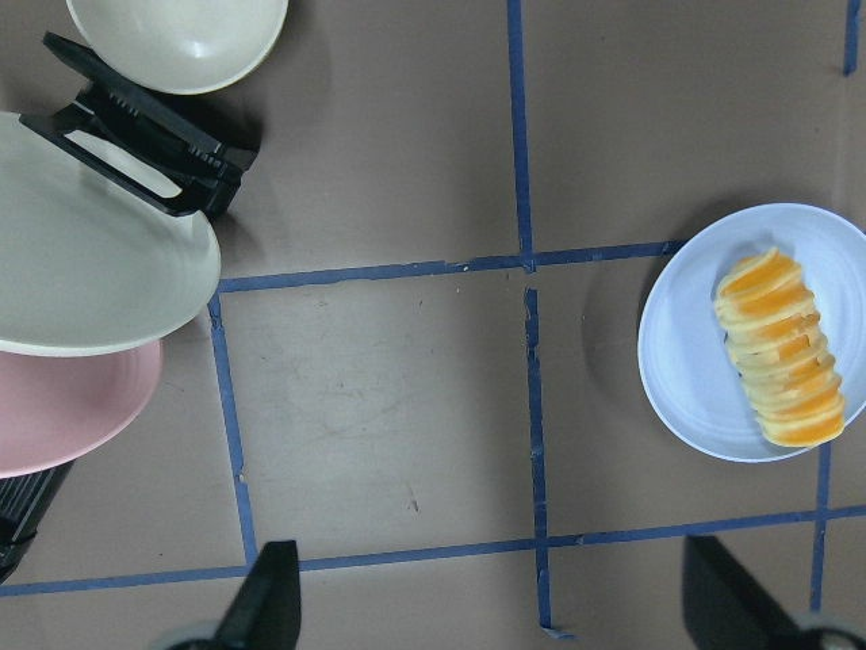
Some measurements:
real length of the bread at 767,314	14.8 cm
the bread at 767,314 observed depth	44.7 cm
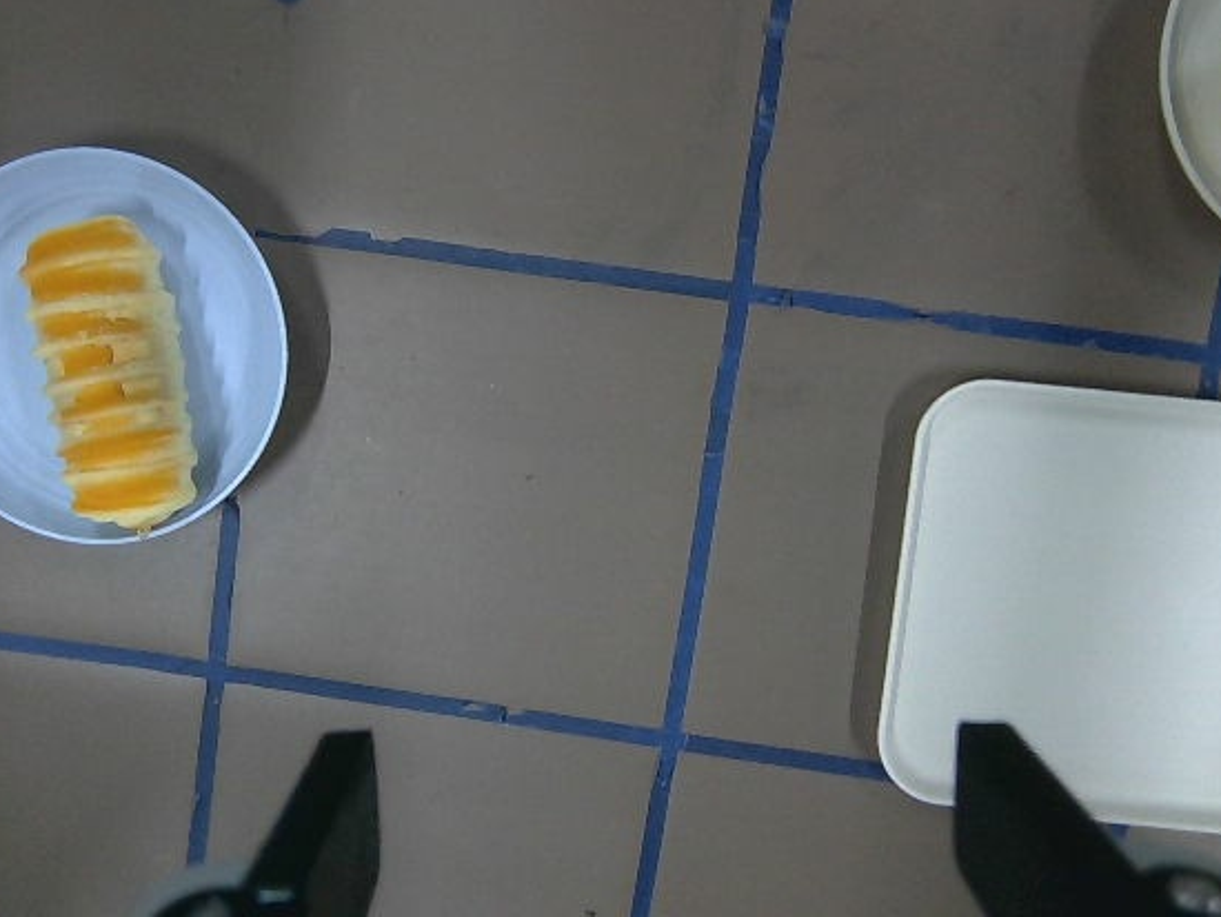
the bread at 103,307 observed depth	49.5 cm
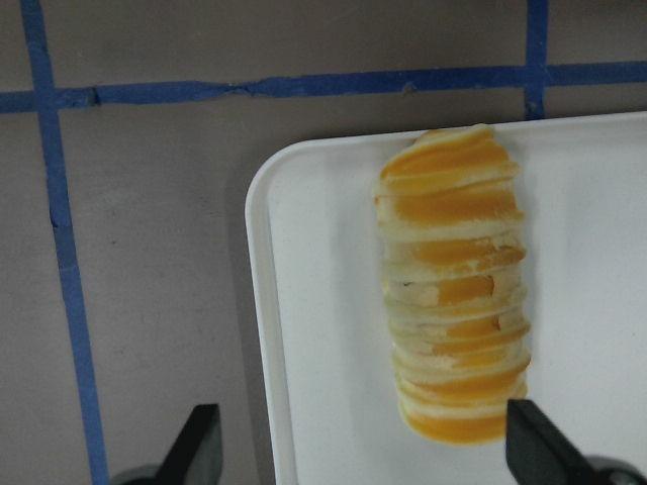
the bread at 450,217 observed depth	19.8 cm
